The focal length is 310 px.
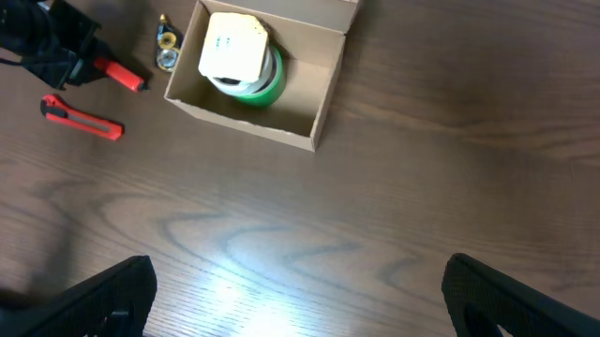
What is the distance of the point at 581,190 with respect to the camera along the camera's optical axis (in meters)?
0.41

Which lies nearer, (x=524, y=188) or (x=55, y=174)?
(x=524, y=188)

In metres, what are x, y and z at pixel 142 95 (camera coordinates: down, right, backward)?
(-0.114, -0.245, -0.478)

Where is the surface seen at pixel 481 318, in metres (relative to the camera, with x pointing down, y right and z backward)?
(0.040, 0.049, -0.079)

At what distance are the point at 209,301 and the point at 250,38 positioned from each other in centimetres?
36.4

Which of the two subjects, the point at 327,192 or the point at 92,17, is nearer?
the point at 327,192

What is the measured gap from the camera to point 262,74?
0.39 m

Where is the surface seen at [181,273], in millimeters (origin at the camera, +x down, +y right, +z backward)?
(157, -170, -444)

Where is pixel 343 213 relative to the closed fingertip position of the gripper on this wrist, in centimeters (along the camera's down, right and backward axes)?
(3.2, 6.6, -33.9)

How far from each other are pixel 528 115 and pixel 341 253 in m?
0.33

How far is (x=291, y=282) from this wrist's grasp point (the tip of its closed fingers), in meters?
0.36

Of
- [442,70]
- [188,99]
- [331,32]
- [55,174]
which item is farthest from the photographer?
[55,174]

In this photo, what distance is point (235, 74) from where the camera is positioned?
1.198ft

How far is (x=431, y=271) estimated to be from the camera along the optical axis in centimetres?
41.6

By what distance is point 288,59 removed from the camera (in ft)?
1.52

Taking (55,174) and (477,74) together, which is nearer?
(477,74)

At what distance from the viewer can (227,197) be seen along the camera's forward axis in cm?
45.0

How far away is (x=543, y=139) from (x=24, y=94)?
31.50 inches

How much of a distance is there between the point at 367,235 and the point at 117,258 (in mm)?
372

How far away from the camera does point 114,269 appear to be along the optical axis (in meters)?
0.08

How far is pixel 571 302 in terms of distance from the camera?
397 millimetres

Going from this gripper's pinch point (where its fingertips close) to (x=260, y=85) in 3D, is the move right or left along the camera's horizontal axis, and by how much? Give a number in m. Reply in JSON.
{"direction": "left", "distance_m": 0.049}

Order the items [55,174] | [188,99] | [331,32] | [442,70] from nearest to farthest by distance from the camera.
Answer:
[331,32] < [188,99] < [442,70] < [55,174]

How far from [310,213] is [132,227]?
0.886 ft

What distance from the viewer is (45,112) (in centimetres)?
47.6

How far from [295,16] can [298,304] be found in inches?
14.95

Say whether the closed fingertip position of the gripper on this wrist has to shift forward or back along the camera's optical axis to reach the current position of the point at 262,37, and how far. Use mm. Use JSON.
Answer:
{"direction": "forward", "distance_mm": 276}
